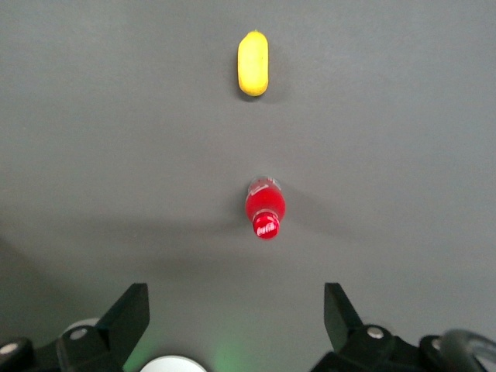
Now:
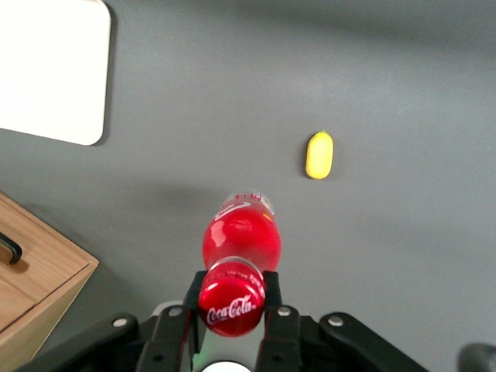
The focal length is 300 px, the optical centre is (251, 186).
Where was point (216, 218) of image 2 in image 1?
moved
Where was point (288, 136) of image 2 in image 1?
[215, 48]
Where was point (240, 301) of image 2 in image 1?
moved
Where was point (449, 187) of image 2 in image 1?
[424, 101]
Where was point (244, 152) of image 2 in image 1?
[161, 73]
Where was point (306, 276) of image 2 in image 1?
hidden
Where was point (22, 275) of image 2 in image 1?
out of view
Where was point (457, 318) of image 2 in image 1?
[453, 273]
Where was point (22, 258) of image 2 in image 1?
out of view
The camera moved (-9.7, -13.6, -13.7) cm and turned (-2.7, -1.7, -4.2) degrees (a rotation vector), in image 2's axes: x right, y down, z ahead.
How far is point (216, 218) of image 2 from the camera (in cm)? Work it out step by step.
In image 1: it moved, so can't triangulate
Depth: about 19.1 cm
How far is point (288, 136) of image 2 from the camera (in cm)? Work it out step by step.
In image 1: (215, 48)
Lens distortion: small
Without the rotation = (215, 48) rotated by (2.7, 1.7, 4.2) degrees = (234, 29)
Shift in y = 29 - 136 = -107 px
Pixels from centre = 29 - 186 = -157 px
Depth = (focal length * move down - pixels from centre * move ahead) / shift = (300 * (-13.6) - (-157) * (-13.7)) / (-107) = (-4080 - 2150.9) / (-107) = -6230.9 / (-107) = 58.2 cm
